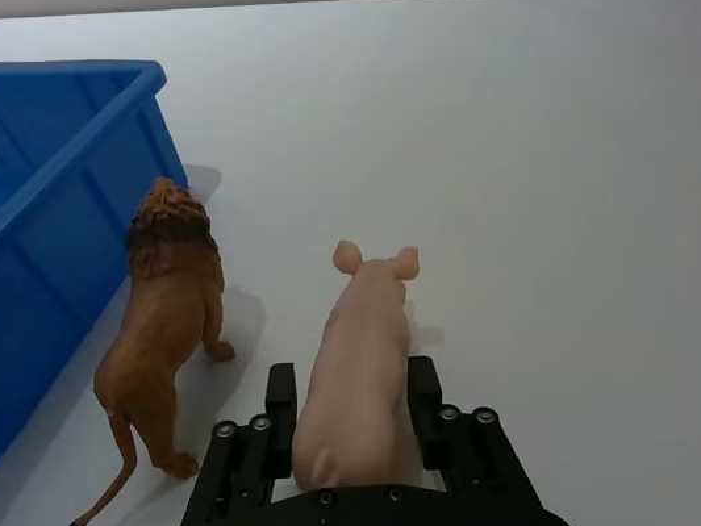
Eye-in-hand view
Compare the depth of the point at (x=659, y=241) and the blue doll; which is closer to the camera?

I don't see any blue doll in this image.

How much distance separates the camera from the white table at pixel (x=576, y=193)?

Approx. 25.4 cm.

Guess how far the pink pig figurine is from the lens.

Approx. 16.2 cm.

